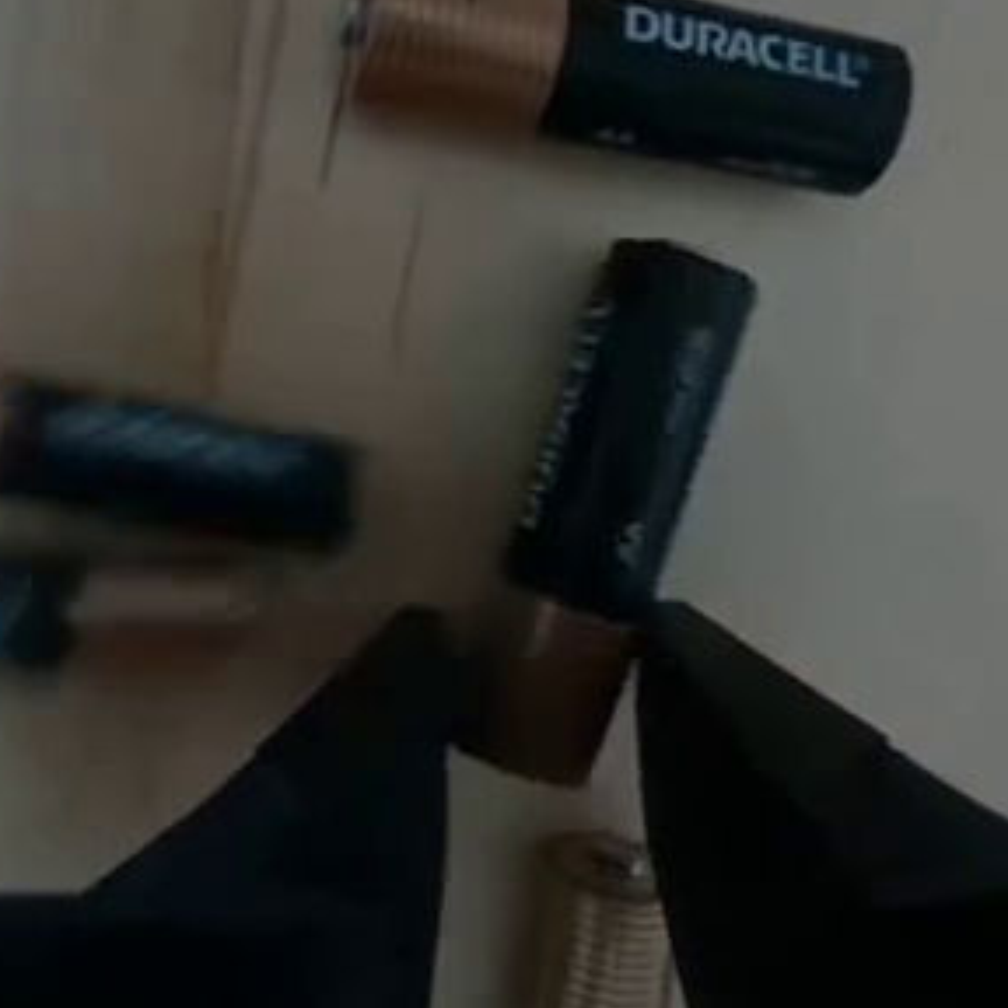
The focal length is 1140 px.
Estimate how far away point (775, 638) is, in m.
0.11
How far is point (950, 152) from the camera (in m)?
0.11
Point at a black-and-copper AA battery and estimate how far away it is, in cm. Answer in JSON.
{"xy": [509, 43], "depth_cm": 8.9}
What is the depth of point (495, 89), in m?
0.09
